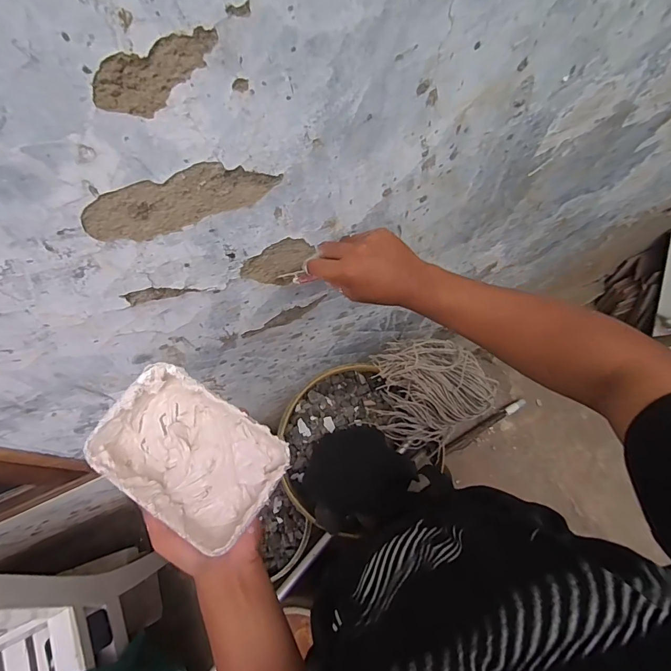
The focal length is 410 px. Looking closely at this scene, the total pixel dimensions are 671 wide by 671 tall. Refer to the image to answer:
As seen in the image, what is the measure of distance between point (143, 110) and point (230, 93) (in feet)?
0.213

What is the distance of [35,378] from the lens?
51.4cm

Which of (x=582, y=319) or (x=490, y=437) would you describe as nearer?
(x=582, y=319)

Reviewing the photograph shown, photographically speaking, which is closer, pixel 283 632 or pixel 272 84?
pixel 272 84

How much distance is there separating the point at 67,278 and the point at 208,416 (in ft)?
0.629

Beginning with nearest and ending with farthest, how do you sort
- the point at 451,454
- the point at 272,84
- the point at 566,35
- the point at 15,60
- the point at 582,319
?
the point at 15,60
the point at 272,84
the point at 582,319
the point at 566,35
the point at 451,454

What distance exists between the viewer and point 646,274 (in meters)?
1.446

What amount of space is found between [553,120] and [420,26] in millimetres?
289

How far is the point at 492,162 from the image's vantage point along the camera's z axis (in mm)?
544

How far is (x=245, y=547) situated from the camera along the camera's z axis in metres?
0.387

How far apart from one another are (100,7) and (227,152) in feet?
0.424

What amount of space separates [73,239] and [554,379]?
1.529 feet

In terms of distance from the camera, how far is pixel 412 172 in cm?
48.4

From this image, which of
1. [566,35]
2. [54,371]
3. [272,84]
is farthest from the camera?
[54,371]

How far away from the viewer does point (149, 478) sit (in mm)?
394

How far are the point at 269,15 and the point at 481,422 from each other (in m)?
1.475

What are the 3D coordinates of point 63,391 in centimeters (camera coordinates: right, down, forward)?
(-37.4, 7.7, 55.8)

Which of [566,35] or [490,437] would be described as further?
[490,437]

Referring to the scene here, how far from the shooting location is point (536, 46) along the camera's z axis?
40.2 cm

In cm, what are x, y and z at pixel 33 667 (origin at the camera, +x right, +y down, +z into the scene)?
(-70.1, 77.0, 94.8)

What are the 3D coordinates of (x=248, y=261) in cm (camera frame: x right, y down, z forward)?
(-10.6, -9.0, 49.4)

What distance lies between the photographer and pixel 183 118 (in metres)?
0.309

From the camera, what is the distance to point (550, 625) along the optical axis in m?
0.230
